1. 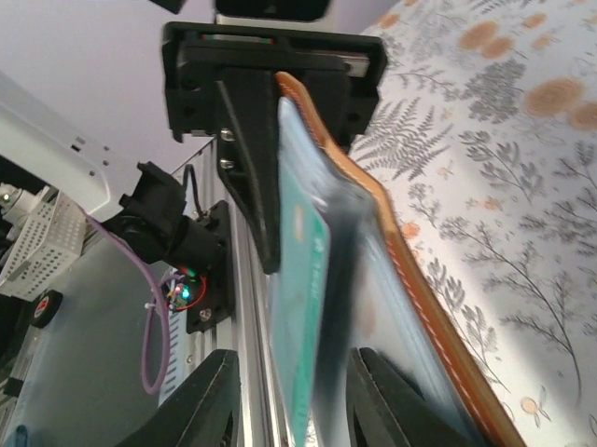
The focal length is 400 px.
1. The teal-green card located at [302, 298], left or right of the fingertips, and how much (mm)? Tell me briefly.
1 mm right, more or less.
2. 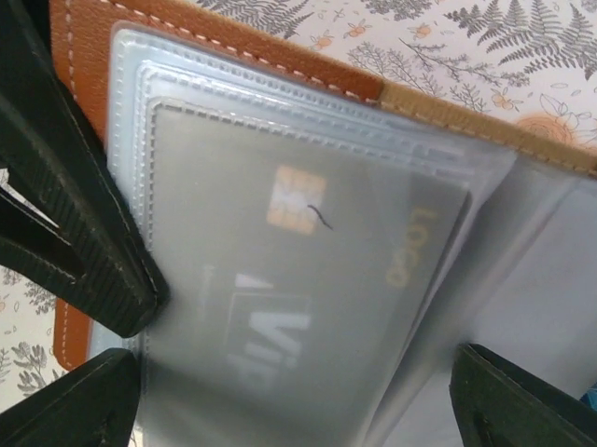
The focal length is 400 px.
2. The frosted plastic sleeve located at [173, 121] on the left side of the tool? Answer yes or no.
Yes
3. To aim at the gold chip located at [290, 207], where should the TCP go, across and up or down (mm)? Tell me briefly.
Just 2 mm left and 46 mm up.
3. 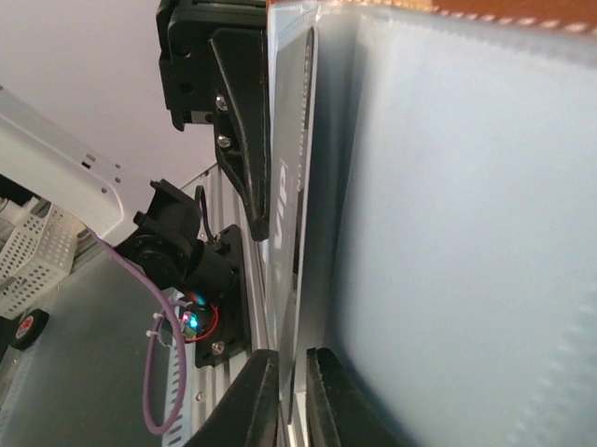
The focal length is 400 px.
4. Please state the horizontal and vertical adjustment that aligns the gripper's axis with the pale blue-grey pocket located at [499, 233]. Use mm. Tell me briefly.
Approximately 28 mm right and 47 mm up.
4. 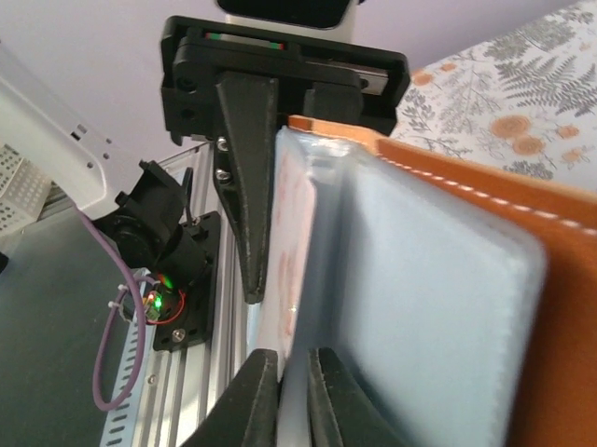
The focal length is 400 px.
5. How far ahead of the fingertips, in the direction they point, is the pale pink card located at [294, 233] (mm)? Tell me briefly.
Around 19 mm forward.
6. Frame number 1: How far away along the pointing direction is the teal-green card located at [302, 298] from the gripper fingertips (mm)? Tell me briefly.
27 mm from the fingertips.
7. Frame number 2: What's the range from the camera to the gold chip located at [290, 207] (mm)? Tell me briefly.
Roughly 67 mm from the viewpoint.
